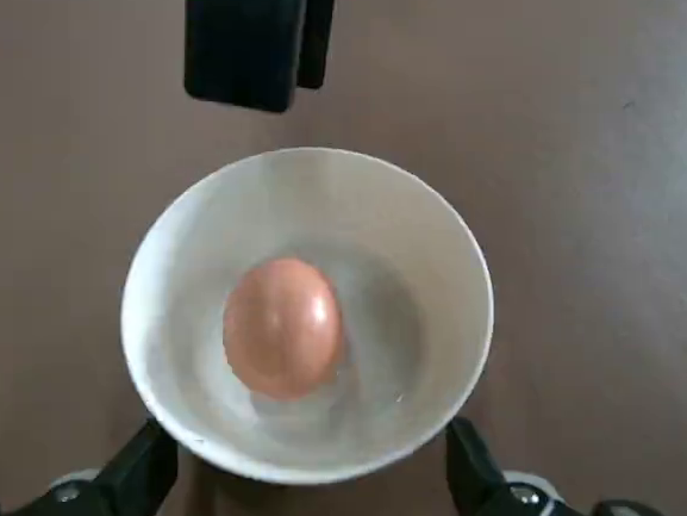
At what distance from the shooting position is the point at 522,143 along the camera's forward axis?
0.245m

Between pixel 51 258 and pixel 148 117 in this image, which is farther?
pixel 148 117

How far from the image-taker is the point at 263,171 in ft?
0.575

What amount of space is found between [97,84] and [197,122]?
0.219 feet

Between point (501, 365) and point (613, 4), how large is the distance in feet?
0.871

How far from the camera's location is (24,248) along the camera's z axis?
0.207m

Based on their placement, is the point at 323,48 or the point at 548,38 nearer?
the point at 323,48

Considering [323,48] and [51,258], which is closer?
[323,48]

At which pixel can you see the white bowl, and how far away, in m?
(433, 238), 0.171 m

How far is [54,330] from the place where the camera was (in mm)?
189

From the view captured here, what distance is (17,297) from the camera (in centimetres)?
19.5

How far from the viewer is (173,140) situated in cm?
24.0

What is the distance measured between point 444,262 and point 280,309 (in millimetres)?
62

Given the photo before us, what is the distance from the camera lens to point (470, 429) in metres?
0.129

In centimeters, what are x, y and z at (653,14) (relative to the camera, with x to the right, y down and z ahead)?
(19.8, -15.5, 30.1)

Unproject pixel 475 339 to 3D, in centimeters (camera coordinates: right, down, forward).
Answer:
(4.1, 2.5, 14.4)

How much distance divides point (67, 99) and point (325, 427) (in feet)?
0.739

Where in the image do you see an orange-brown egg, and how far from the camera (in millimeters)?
(282, 329), 148 millimeters

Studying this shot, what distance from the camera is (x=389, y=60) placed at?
0.274 meters
